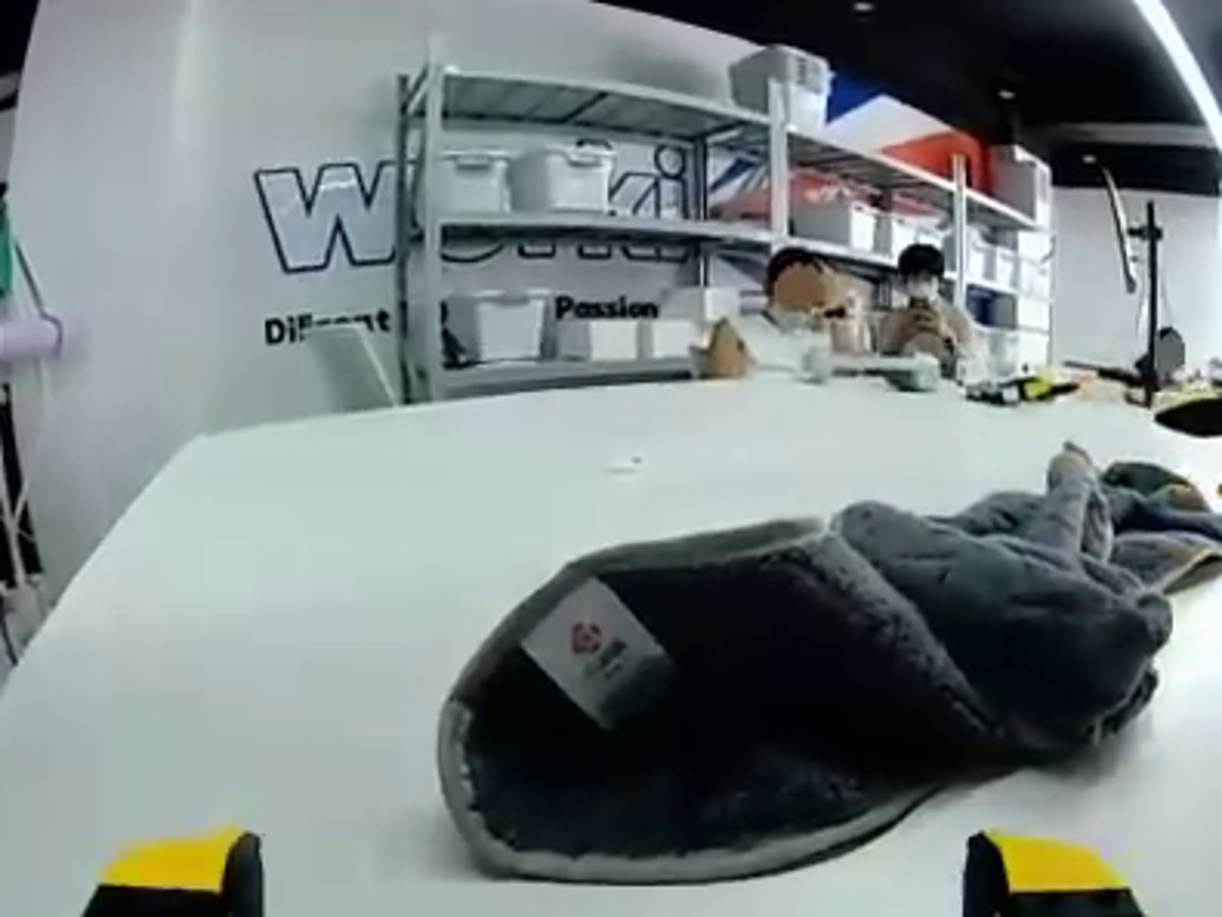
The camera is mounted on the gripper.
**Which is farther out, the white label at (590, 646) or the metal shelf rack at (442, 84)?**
Checking the white label at (590, 646) against the metal shelf rack at (442, 84), the farther from the camera turns out to be the metal shelf rack.

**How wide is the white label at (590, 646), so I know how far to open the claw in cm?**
Measured across, the white label at (590, 646) comes to 2.9 centimetres.

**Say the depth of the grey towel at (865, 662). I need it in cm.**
The range from the camera to the grey towel at (865, 662) is 17.7 centimetres.

